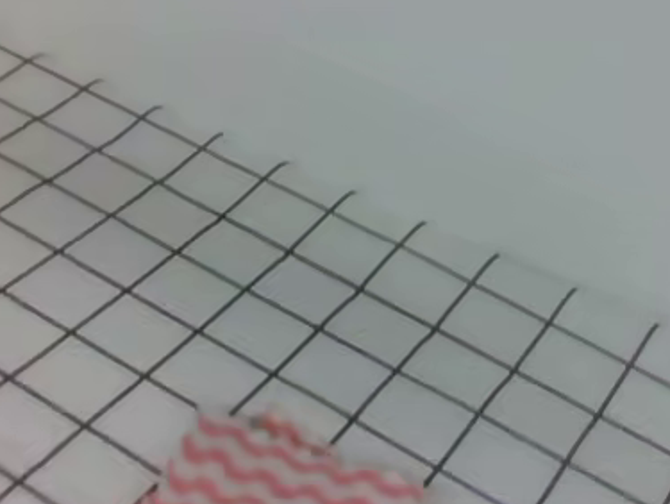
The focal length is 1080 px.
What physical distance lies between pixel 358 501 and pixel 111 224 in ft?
0.73

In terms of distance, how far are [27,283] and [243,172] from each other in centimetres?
14.8

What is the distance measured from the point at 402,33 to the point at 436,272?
0.13 m

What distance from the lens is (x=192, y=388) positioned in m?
0.52

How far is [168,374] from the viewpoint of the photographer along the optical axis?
1.721 feet

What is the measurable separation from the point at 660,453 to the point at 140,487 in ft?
0.80

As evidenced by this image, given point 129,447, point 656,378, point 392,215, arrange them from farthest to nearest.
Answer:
point 392,215 → point 656,378 → point 129,447

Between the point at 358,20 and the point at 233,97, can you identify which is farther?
the point at 233,97

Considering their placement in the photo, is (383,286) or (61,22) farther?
(61,22)

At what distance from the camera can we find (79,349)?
531 millimetres

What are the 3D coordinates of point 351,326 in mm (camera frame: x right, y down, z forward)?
(8, 38, 561)

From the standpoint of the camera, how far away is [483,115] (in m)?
0.56

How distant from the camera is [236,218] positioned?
0.62 meters

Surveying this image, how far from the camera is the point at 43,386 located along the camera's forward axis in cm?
51.1

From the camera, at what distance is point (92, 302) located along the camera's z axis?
1.822ft

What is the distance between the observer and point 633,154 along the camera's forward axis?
1.731 feet

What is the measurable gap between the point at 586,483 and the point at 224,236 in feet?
0.78

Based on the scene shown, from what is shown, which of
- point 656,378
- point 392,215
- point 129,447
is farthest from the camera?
point 392,215

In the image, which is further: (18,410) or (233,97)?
(233,97)

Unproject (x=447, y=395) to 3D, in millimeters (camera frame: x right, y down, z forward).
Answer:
(55, 71, 529)

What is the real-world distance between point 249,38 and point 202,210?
0.328ft

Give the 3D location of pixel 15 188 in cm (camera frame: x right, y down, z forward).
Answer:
(-17.8, -3.5, 61.6)

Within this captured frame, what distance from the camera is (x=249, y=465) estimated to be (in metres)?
0.48
